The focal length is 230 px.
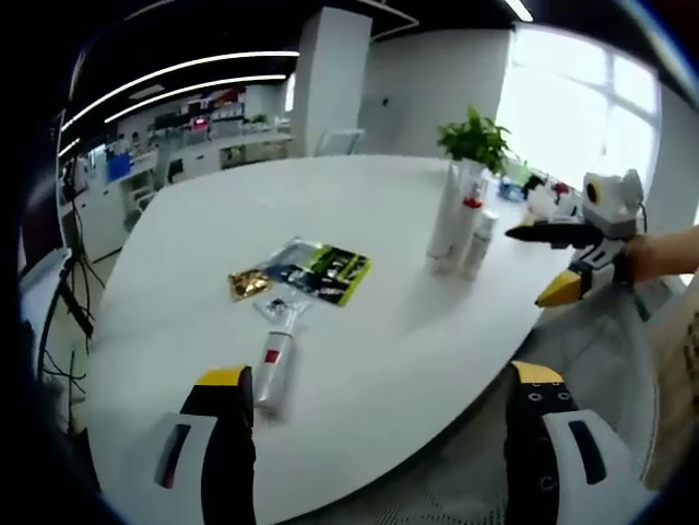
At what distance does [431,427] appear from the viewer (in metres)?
0.19

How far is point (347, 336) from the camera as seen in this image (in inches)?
10.55

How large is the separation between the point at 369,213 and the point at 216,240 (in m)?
0.36

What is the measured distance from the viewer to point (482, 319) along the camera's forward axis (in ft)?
1.02

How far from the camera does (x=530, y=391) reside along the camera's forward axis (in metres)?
0.07

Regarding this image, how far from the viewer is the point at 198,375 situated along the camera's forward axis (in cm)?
18.5

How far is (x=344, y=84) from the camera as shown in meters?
2.13

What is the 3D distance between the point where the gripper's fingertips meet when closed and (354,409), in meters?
0.11

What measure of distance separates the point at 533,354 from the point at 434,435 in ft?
0.63

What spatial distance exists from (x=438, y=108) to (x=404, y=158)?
1.58m

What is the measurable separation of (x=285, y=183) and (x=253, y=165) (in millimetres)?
385

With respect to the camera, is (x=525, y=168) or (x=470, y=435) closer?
(x=470, y=435)

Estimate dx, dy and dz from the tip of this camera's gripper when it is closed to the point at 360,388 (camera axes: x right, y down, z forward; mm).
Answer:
(-9, 72, 92)

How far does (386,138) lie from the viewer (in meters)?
2.92

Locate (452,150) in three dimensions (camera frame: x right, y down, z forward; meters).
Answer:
(0.361, -0.532, 0.898)

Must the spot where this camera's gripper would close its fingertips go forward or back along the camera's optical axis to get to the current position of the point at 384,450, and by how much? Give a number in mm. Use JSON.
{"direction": "forward", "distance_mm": 40}

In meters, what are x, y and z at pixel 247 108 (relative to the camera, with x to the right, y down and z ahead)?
(-2.807, -3.592, 3.696)

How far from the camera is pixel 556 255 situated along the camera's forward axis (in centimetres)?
54.3

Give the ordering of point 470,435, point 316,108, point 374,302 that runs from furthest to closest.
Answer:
point 316,108 > point 374,302 > point 470,435

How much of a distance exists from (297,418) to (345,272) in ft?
0.75

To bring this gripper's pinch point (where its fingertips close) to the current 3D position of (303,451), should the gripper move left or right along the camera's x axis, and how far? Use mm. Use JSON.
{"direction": "left", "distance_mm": 60}

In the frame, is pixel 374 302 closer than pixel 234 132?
Yes

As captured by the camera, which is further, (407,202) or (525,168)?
(525,168)

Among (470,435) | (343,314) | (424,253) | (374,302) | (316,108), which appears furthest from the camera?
(316,108)

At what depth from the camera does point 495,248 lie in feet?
1.63

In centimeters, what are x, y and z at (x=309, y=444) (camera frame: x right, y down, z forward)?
(-5.7, 15.9, 16.0)

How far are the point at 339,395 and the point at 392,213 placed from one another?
457mm
